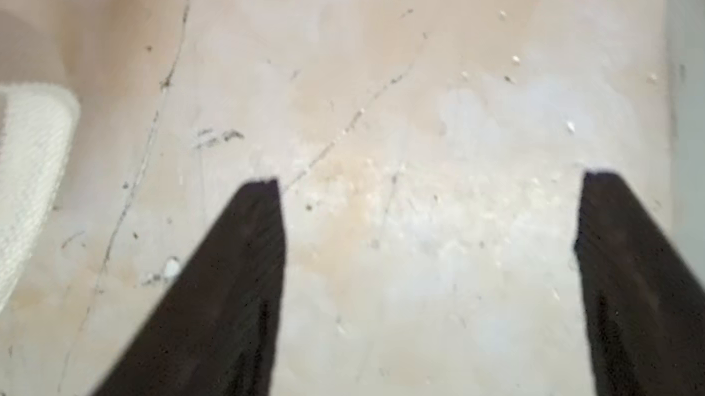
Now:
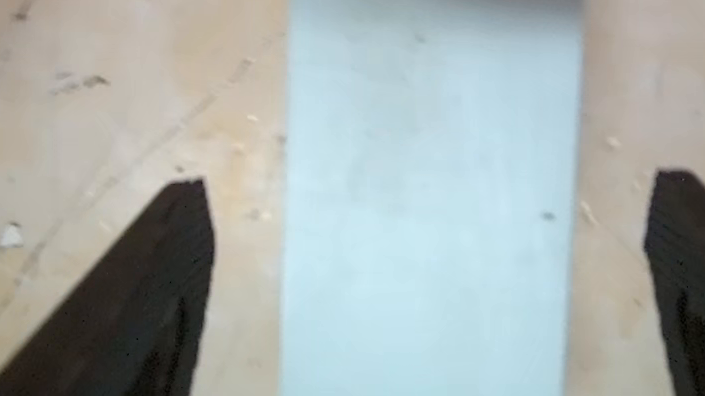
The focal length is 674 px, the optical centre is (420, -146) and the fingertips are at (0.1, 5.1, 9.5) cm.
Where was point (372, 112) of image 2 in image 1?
[464, 150]
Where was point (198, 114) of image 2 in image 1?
[321, 159]
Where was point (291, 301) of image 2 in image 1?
[408, 318]
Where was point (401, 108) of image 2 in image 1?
[487, 146]
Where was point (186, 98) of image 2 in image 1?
[310, 146]
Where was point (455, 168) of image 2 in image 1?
[527, 195]
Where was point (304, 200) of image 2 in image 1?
[413, 231]
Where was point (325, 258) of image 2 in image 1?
[430, 280]
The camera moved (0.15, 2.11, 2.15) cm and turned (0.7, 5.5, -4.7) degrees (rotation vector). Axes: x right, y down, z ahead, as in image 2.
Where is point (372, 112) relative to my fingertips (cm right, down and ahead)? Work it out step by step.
Match in image 1: (464, 150)
Lens distortion: small, but non-square pixels can throw off triangulation
Estimated depth ≈ 14.0 cm
Right of the camera ≈ -1.0 cm
Down from the camera ≈ 5.0 cm
From the fingertips = (right, down, depth) - fingertips = (-1.0, 5.0, 14.0) - (0.1, 5.1, 9.5) = (-1.1, -0.1, 4.5) cm
Between the fingers? no
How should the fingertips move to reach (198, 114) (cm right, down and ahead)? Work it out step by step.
Match in image 1: (321, 159)
Lens distortion: small, but non-square pixels can throw off triangulation
Estimated depth ≈ 17.2 cm
Right of the camera ≈ -5.7 cm
Down from the camera ≈ 6.2 cm
From the fingertips = (right, down, depth) - fingertips = (-5.7, 6.2, 17.2) - (0.1, 5.1, 9.5) = (-5.8, 1.1, 7.7) cm
Between the fingers? no
